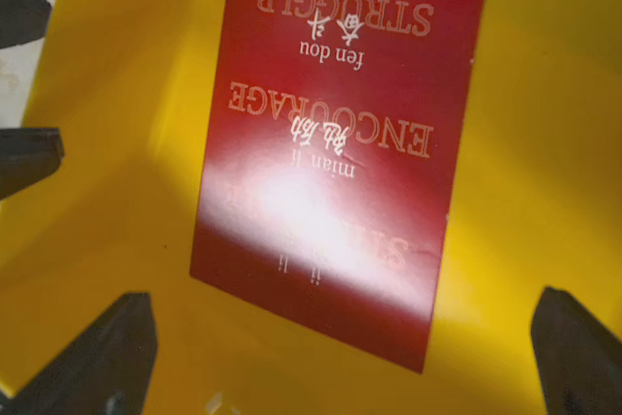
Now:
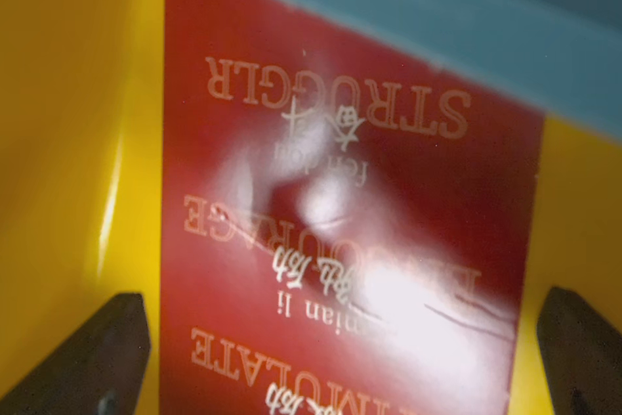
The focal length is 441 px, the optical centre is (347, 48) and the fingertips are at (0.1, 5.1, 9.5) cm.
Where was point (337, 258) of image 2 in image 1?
[337, 121]
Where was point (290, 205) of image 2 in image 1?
[307, 85]
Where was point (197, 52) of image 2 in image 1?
out of view
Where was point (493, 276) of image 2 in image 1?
[441, 130]
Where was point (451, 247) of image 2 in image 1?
[415, 111]
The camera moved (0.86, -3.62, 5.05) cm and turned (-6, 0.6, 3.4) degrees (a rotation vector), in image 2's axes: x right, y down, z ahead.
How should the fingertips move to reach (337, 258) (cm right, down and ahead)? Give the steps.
Same point in image 1: (337, 121)
Lens distortion: small
Corrected for the turn = (337, 121) rotated by (6, -0.6, -3.4) degrees = (335, 75)
Disparity in y = 75 − 258 = -183 px
Pixels from centre = 75 − 48 = 27 px
Depth = (focal length × move down − pixels from centre × move ahead) / disparity = (441 × (-3.62) − 27 × 5.05) / (-183) = (-1596.42 − 136.35) / (-183) = -1732.77 / (-183) = 9.5 cm
Right of the camera ≈ -0.2 cm
Down from the camera ≈ 4.2 cm
Offset = (right, down, depth) − fingertips = (-0.2, 4.2, 9.5) − (0.1, 5.1, 9.5) = (-0.3, -0.9, 0.0) cm
Between the fingers? yes
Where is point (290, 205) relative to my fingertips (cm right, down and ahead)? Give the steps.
Same point in image 1: (307, 85)
Lens distortion: small
Corrected for the turn = (307, 85) rotated by (6, -0.6, -3.4) degrees = (303, 41)
Disparity in y = 41 − 205 = -164 px
Pixels from centre = 41 − 48 = -7 px
Depth = (focal length × move down − pixels from centre × move ahead) / disparity = (441 × (-3.62) − (-7) × 5.05) / (-164) = (-1596.42 − (-35.35)) / (-164) = -1561.07 / (-164) = 9.5 cm
Right of the camera ≈ -1.2 cm
Down from the camera ≈ 3.1 cm
Offset = (right, down, depth) − fingertips = (-1.2, 3.1, 9.5) − (0.1, 5.1, 9.5) = (-1.3, -2.0, 0.0) cm
Between the fingers? maybe
